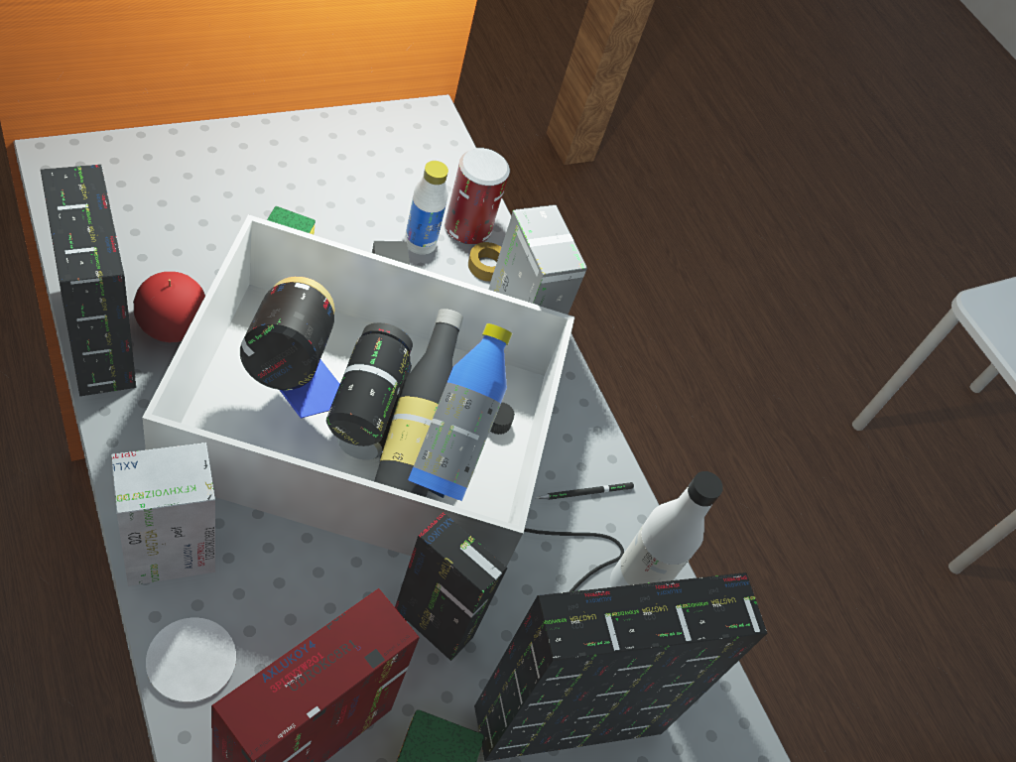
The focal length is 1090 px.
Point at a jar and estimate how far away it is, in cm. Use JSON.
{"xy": [370, 385], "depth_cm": 117.2}
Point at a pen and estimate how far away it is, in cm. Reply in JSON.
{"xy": [587, 491], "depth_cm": 129.0}
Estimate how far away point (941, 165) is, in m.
3.178
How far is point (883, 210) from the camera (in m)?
3.003
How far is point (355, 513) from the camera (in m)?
1.153
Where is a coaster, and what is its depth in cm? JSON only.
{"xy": [190, 660], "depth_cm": 108.1}
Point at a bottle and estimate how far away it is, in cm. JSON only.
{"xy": [669, 536], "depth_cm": 110.5}
